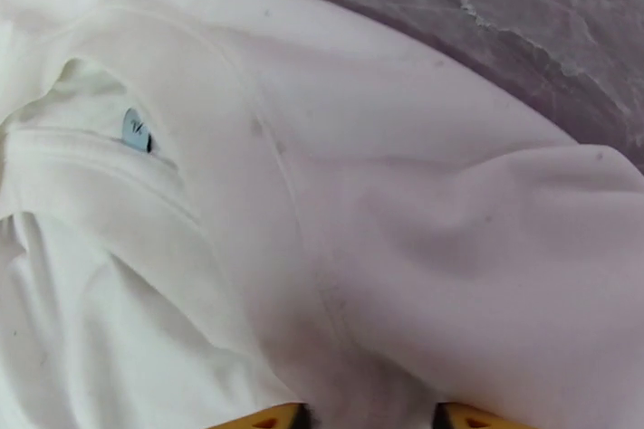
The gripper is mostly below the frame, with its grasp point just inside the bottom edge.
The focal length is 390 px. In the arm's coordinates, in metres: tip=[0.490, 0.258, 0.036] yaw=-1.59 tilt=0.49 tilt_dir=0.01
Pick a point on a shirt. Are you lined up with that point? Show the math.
Shirt: at (404, 205)
Going straight down, the gripper lands at: (378, 404)
Gap right in the picture ≈ 0.006 m
Gap up in the picture ≈ 0.055 m
Picture right, in the arm's axes = (cos(yaw), sin(yaw)) = (cos(-1.59), sin(-1.59)) = (-0.019, -1.000)
Picture up, in the arm's axes = (-sin(yaw), cos(yaw)) = (1.000, -0.019)
Move = gap right * picture right + gap up * picture up = 0.006 * (-0.019, -1.000) + 0.055 * (1.000, -0.019) = (0.055, -0.007) m
Target = tip + move = (0.490, 0.258) + (0.055, -0.007) = (0.545, 0.251) m
Length of the move = sqrt(0.055^2 + (-0.007)^2) = 0.055 m
Lined up (within 0.02 m)? 0.055 >= 0.02, so no
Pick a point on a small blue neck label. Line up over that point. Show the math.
Small blue neck label: at (135, 129)
Going straight down, the gripper lands at: (378, 404)
Gap right in the picture ≈ -0.082 m
Gap up in the picture ≈ 0.083 m
Picture right, in the arm's axes = (cos(yaw), sin(yaw)) = (cos(-1.59), sin(-1.59)) = (-0.019, -1.000)
Picture up, in the arm's axes = (-sin(yaw), cos(yaw)) = (1.000, -0.019)
Move = gap right * picture right + gap up * picture up = -0.082 * (-0.019, -1.000) + 0.083 * (1.000, -0.019) = (0.085, 0.080) m
Target = tip + move = (0.490, 0.258) + (0.085, 0.080) = (0.575, 0.338) m
Length of the move = sqrt(0.085^2 + 0.080^2) = 0.117 m
Lined up to begin with (within 0.02 m)? 0.117 >= 0.02, so no
